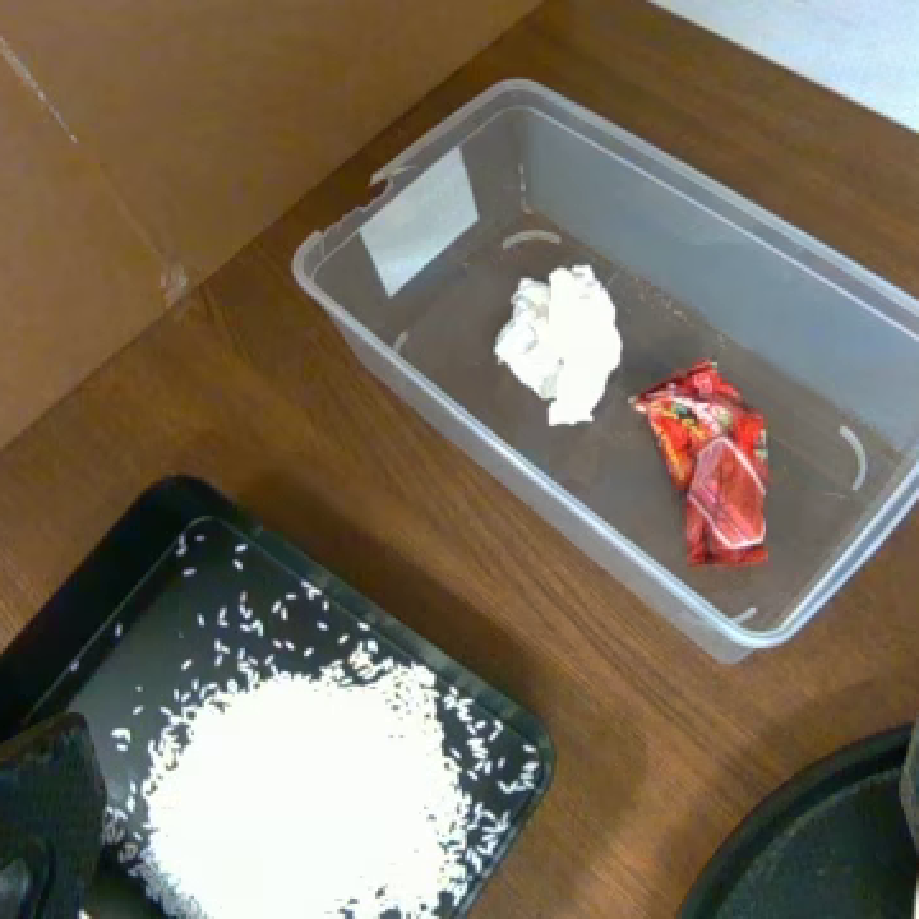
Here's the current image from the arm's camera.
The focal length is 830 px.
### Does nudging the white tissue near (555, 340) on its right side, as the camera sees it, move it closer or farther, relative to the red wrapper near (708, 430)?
farther

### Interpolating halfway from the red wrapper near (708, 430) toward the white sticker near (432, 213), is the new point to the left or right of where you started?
left

